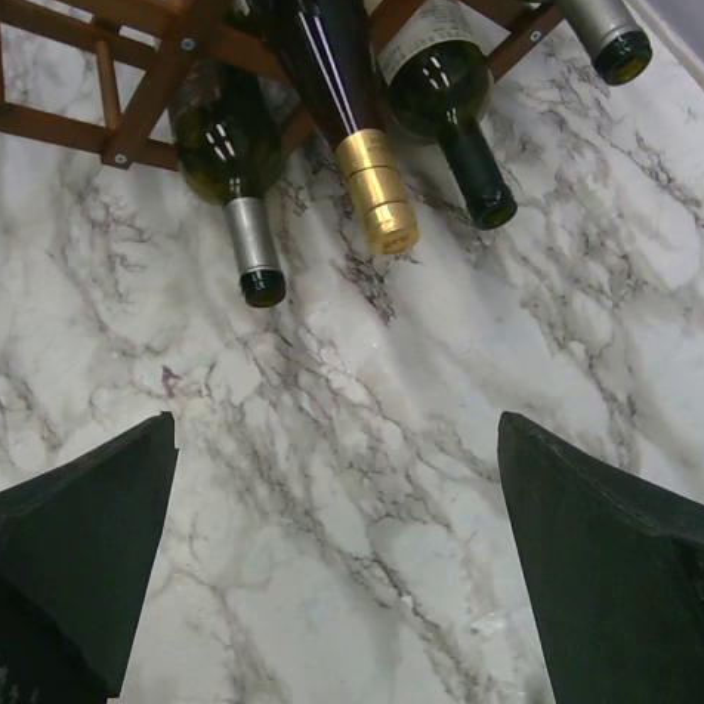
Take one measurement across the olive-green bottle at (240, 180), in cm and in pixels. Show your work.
Physical span ≈ 6.1 cm
Edge pixels: (195, 191), (281, 171)
Span in pixels = sqrt((281 - 195)^2 + (191 - 171)^2) = 88 px
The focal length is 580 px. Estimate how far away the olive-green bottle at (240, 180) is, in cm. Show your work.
Distance = focal length * physical span / span in pixels = 580 * 6.1 / 88 = 40.2 cm
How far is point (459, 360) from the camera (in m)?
0.422
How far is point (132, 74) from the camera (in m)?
0.549
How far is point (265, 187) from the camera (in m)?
0.394
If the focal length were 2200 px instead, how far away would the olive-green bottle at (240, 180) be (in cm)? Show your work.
Distance = focal length * physical span / span in pixels = 2200 * 6.1 / 88 = 152.5 cm
